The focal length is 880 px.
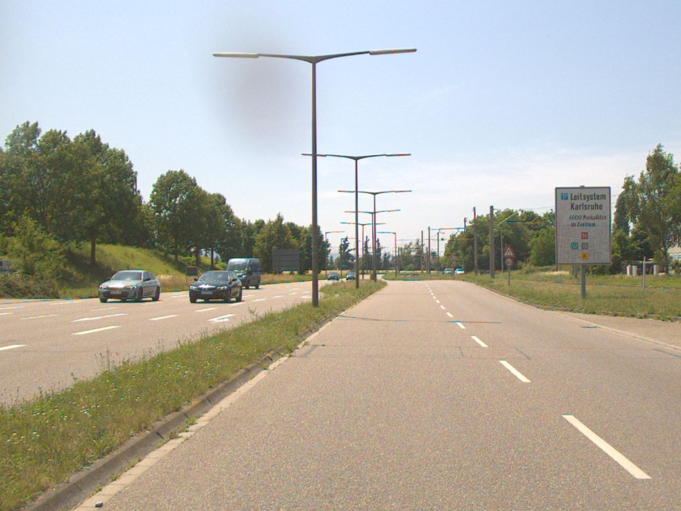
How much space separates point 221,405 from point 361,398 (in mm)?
1707

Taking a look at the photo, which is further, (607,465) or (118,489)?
(607,465)

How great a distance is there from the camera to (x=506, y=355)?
16.5m

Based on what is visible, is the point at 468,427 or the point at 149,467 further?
the point at 468,427

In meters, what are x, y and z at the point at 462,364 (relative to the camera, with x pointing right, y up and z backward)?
(2.05, -1.75, -14.74)

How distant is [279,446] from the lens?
7813mm

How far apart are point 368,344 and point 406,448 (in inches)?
443

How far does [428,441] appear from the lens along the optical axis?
8.01m

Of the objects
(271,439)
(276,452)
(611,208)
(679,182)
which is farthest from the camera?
(679,182)

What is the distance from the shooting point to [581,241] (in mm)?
37556

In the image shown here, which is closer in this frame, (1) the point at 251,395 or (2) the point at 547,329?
(1) the point at 251,395

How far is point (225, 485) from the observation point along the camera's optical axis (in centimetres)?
642

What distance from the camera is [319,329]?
2312 centimetres

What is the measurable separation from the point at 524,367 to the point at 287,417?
5.97 m

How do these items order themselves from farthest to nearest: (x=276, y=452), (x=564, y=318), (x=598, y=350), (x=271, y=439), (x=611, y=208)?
(x=611, y=208) → (x=564, y=318) → (x=598, y=350) → (x=271, y=439) → (x=276, y=452)

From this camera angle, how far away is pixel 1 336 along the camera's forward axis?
67.6ft

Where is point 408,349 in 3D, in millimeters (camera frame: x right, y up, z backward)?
(1360, -1802, -17694)

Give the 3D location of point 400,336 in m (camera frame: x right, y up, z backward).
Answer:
(1.46, -1.86, -21.37)

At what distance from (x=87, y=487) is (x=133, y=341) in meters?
13.0

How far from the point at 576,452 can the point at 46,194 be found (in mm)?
64469

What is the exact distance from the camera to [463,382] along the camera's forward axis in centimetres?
1234

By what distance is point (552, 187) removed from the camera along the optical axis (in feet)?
124

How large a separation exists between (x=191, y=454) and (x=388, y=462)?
1.67 metres
